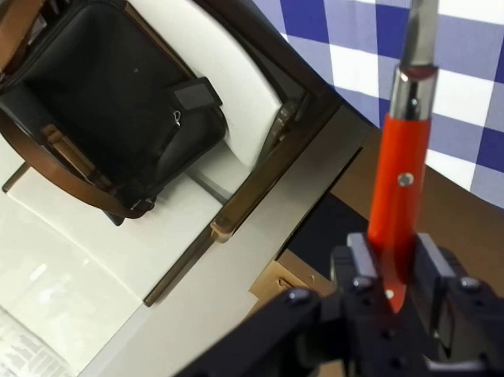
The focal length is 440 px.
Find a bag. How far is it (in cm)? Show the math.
Location: (108, 117)
Edge pixels: (26, 162), (153, 32)
Size in pixels = sqrt((153 - 26)^2 + (162 - 32)^2) = 182 px
Physical size ≈ 33.4 cm
Depth = focal length * physical size / size in pixels = 440 * 33.4 / 182 = 80.7 cm
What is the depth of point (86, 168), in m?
0.849
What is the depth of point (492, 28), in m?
0.270
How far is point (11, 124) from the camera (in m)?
0.789
